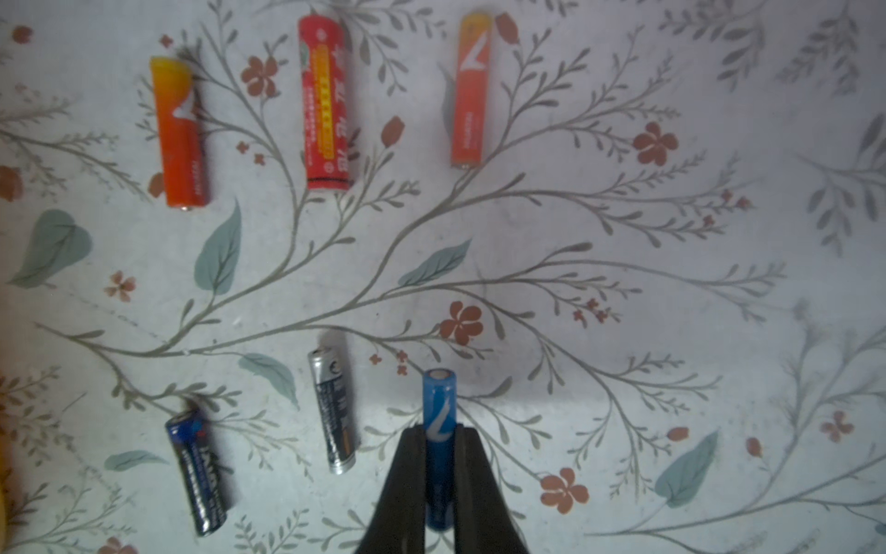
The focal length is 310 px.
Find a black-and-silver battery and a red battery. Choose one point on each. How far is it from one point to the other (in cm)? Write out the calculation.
Black-and-silver battery: pixel (324, 362), depth ~ 10.9 cm
Red battery: pixel (321, 43), depth ~ 9.4 cm
Offset across the image ~ 9.5 cm
Depth offset = 10.9 - 9.4 = 1.5 cm
Distance = sqrt(offset across the image**2 + depth offset**2) = sqrt(9.5**2 + 1.5**2) = 9.6 cm
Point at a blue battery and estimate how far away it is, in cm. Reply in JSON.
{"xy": [438, 391], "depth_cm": 8.4}
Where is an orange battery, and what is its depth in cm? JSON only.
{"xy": [173, 81], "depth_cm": 9.8}
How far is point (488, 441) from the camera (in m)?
0.122
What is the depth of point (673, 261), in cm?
11.5
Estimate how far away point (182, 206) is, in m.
0.104
